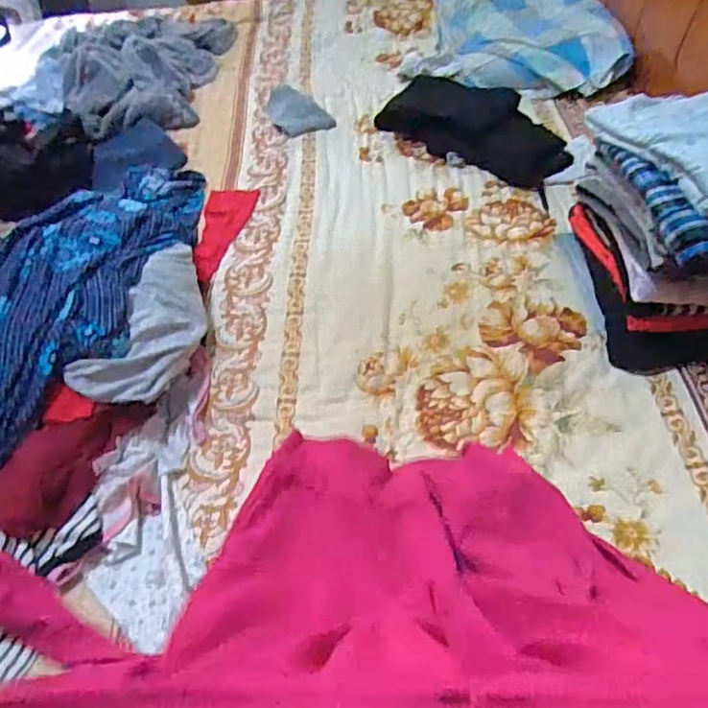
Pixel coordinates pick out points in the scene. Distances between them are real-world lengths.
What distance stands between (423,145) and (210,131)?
16.68 inches

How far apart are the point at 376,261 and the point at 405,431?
0.985ft

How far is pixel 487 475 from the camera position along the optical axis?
2.122 feet

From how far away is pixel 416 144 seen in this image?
111.8cm

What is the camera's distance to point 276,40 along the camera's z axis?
1.457m

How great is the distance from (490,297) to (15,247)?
63.8 cm

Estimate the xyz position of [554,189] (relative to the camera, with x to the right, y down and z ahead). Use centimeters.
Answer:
(33.4, -27.4, 100.1)

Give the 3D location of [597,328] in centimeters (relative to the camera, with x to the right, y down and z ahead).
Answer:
(32.8, -3.4, 81.0)

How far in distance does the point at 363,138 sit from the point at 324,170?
12.2 cm

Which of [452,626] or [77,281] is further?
[77,281]

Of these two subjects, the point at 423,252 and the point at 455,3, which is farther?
the point at 455,3

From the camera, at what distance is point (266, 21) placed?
4.987 ft

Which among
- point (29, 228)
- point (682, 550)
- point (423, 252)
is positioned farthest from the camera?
point (423, 252)

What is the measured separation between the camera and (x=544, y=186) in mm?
1010

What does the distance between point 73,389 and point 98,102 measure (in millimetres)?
781

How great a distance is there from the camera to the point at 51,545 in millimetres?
631

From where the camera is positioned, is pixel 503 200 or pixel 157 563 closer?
pixel 157 563

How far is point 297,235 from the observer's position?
3.177 ft

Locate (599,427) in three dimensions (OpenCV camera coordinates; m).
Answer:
(0.294, 0.088, 0.720)

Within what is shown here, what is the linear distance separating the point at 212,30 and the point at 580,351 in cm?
126.2

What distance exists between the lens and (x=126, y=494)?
656 millimetres

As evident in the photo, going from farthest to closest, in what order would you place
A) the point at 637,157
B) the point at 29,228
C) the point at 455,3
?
the point at 455,3 → the point at 29,228 → the point at 637,157

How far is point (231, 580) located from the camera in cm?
53.9
